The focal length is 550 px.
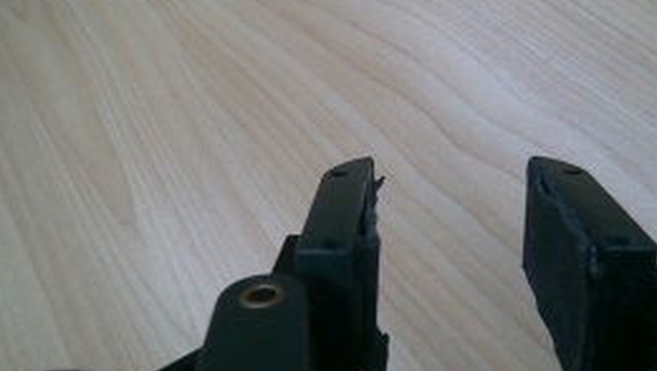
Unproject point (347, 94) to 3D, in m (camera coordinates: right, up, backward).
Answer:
(0.008, 0.034, -0.204)

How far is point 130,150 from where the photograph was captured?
22.5cm

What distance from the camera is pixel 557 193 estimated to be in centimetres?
8.3

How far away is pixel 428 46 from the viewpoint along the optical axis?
0.20 m

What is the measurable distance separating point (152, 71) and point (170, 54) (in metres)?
0.01

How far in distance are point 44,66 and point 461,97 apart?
7.38 inches

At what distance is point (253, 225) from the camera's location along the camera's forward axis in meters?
0.19

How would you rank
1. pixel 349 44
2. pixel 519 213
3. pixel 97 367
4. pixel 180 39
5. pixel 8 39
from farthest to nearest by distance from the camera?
pixel 8 39
pixel 180 39
pixel 349 44
pixel 97 367
pixel 519 213

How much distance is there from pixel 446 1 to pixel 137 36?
0.444 feet

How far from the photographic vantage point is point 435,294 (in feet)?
0.54

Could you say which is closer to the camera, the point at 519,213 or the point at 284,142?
the point at 519,213

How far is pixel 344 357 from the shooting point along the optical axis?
79 mm

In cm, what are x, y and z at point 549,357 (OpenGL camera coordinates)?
(6.2, -4.8, -14.8)

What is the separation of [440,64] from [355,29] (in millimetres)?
39

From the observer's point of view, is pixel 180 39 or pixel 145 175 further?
pixel 180 39

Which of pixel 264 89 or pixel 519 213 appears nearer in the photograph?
pixel 519 213

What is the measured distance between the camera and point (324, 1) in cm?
22.5

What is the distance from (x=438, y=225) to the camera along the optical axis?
17.3 centimetres

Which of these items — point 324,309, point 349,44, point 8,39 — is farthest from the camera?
point 8,39

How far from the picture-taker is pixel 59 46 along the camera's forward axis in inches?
10.36

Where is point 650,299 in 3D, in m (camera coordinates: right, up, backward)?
(0.043, -0.015, -0.068)

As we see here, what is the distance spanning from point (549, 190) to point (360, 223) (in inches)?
1.24

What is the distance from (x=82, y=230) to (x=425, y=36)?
0.480 ft
